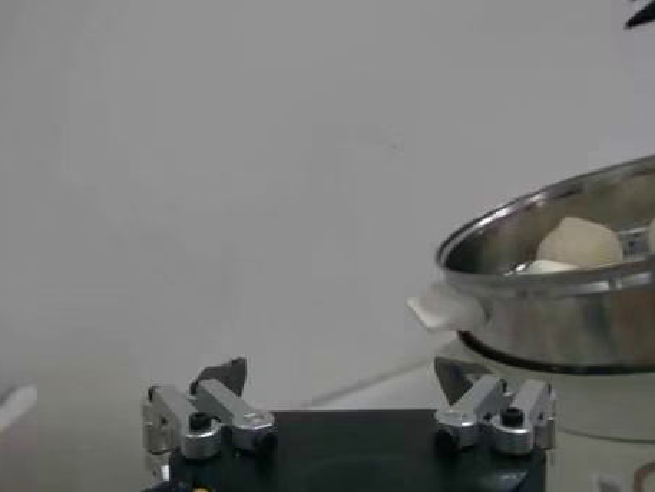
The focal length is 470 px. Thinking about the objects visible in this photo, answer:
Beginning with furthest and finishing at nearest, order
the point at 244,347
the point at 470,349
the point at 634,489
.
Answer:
the point at 244,347, the point at 470,349, the point at 634,489

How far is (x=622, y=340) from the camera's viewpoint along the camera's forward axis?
0.29m

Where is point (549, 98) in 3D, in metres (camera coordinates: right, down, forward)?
(0.315, -0.209, 0.675)

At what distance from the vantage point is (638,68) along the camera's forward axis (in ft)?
2.20

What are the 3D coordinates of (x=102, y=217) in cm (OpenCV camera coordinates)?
(-32.8, -4.2, 67.8)

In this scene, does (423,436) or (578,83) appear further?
(578,83)

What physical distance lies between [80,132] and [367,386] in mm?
563

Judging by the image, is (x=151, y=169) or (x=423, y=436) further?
(x=151, y=169)

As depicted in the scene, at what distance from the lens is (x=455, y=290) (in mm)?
391

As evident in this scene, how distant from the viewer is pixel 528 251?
1.666 feet

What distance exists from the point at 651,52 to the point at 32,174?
893 mm

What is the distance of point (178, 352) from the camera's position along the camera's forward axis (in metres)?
0.71

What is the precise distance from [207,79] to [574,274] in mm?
546

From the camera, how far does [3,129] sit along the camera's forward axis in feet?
2.15

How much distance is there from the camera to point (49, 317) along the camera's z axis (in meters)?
0.70

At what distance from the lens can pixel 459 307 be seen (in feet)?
1.20

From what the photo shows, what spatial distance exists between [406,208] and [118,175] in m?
0.42

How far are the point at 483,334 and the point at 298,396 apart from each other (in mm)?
433

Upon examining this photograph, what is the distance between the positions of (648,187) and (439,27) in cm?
34.3

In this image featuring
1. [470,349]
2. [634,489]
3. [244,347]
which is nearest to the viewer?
[634,489]

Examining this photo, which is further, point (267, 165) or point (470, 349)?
point (267, 165)

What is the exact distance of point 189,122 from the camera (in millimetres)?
664

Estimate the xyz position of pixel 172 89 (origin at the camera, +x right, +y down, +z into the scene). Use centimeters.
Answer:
(-21.7, -21.8, 65.7)
